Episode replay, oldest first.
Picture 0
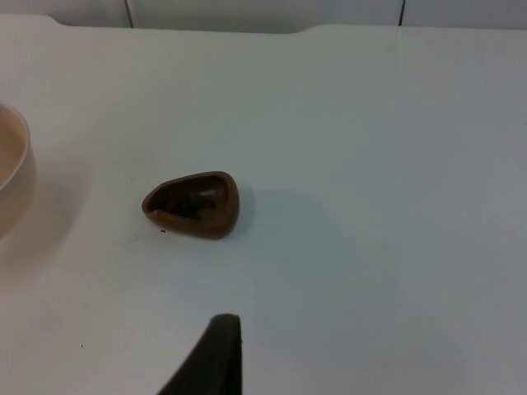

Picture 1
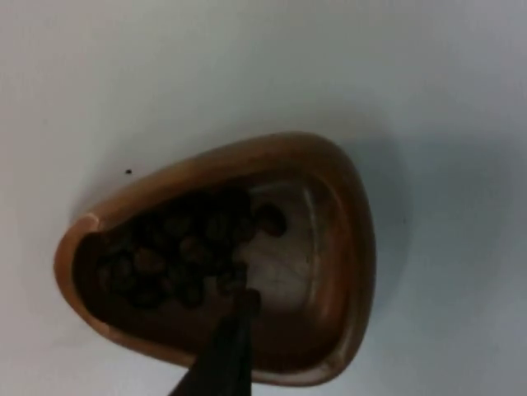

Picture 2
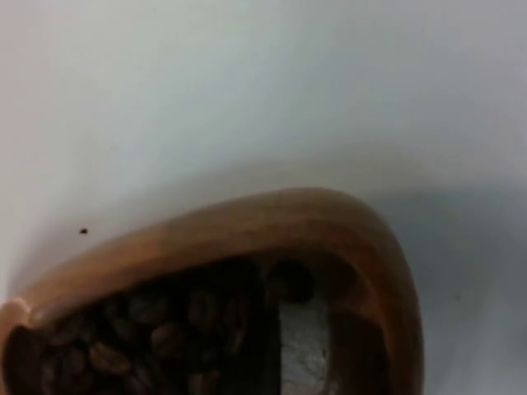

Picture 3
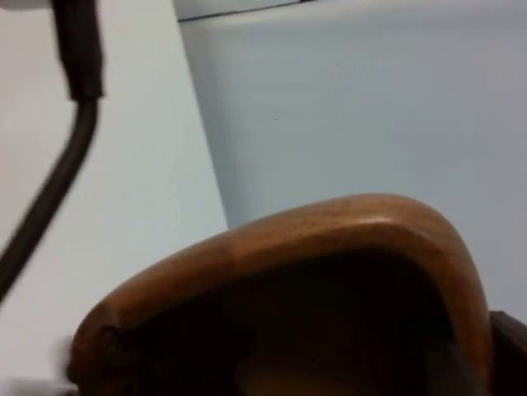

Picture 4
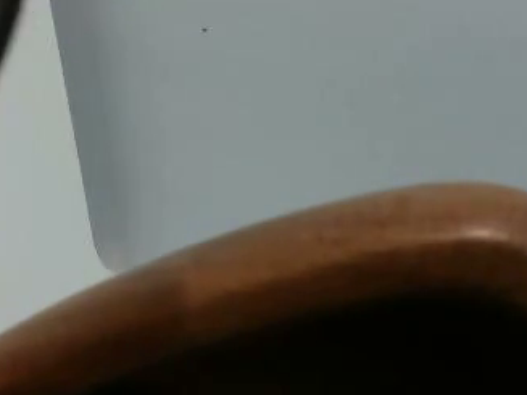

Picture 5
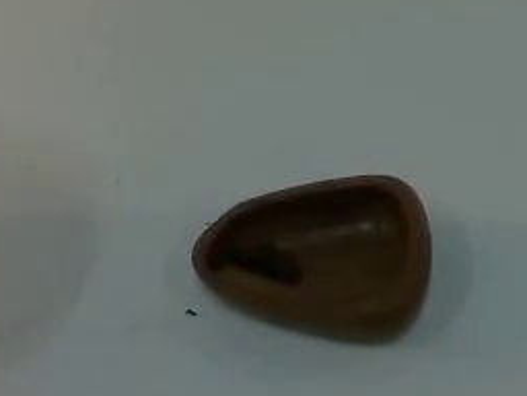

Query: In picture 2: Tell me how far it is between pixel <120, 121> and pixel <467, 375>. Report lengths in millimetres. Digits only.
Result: 103
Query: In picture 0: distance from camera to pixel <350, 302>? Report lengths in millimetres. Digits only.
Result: 430
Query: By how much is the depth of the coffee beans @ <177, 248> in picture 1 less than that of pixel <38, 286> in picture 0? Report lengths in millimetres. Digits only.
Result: 305
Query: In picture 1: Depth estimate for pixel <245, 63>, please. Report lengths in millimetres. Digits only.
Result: 155
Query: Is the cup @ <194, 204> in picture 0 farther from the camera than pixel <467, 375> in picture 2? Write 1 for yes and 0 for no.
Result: 1
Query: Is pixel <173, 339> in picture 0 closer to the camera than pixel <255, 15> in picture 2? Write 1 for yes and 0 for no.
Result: 0
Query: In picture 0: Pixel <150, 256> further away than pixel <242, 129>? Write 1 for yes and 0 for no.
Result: 0
